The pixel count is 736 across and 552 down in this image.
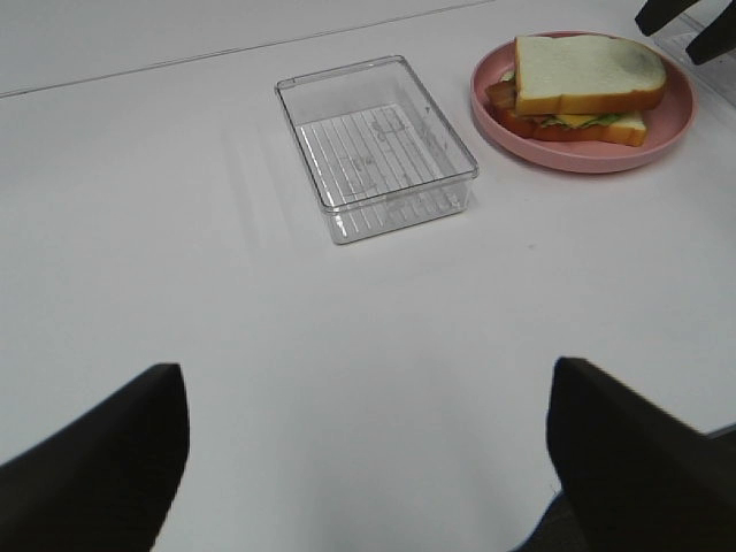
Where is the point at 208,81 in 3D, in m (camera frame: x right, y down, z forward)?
(-0.178, -0.192, 0.645)

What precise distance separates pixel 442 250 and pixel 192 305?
0.670 feet

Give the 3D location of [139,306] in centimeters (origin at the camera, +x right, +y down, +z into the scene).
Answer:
(-17.6, 4.3, 44.4)

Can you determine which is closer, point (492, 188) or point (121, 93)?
point (492, 188)

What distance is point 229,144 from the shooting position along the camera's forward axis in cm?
57.0

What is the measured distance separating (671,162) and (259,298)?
39.0 centimetres

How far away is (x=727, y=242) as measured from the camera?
46.1 centimetres

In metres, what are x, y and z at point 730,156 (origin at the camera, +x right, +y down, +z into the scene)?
(0.335, -0.086, 0.527)

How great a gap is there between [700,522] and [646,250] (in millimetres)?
430

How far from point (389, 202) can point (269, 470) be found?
216 millimetres

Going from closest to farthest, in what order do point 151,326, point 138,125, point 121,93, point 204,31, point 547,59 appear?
point 151,326 → point 547,59 → point 138,125 → point 121,93 → point 204,31

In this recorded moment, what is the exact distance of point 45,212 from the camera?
51.7 cm

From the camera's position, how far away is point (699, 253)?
454 mm

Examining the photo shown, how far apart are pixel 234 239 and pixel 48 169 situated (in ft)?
0.71

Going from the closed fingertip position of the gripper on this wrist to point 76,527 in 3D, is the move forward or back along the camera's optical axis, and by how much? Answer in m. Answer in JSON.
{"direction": "back", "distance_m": 0.044}

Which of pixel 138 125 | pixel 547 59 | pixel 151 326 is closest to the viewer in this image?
pixel 151 326

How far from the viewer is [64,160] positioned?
1.849ft

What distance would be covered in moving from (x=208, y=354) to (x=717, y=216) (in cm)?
42.6

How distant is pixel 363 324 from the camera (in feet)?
1.39

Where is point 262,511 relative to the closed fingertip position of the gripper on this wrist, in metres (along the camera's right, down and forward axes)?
(-0.062, 0.124, 0.221)

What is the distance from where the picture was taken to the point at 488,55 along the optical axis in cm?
59.9

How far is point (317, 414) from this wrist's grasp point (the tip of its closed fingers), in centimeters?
27.2

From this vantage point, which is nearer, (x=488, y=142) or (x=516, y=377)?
(x=516, y=377)

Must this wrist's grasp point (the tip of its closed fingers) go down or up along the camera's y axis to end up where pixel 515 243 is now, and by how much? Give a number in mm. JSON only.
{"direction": "up", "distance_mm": 38}

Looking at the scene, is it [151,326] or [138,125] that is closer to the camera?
[151,326]

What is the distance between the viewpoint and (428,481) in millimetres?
348

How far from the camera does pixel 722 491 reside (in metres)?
0.07
